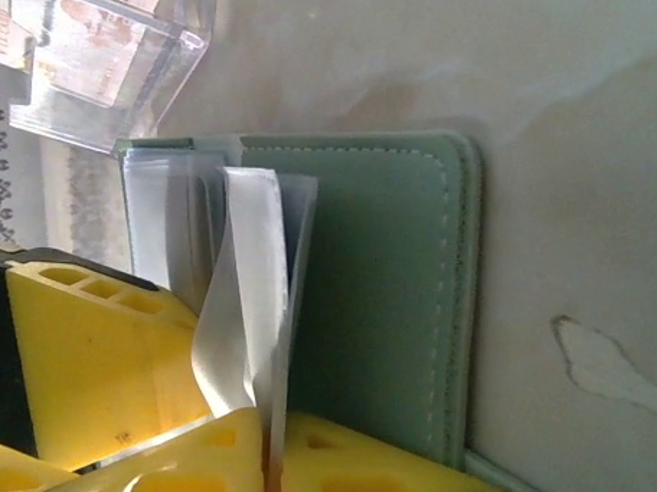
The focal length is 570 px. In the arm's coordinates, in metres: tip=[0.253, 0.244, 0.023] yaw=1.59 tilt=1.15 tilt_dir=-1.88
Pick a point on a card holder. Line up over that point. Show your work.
Card holder: at (379, 262)
Where the gripper would land: (279, 440)
Gap right in the image ~ 0.012 m
Gap up in the image ~ 0.032 m
Image right, in the arm's axes = (cos(yaw), sin(yaw)) = (cos(1.59), sin(1.59)) = (-0.019, 1.000)
Image up, in the arm's axes = (-sin(yaw), cos(yaw)) = (-1.000, -0.019)
Move = gap right * image right + gap up * image up = 0.012 * (-0.019, 1.000) + 0.032 * (-1.000, -0.019) = (-0.032, 0.011) m
Goal = tip + move = (0.253, 0.244) + (-0.032, 0.011) = (0.221, 0.255) m
Distance to move = sqrt((-0.032)**2 + 0.011**2) = 0.034 m
Lined up before moving (within 0.02 m)? 0.034 >= 0.02, so no
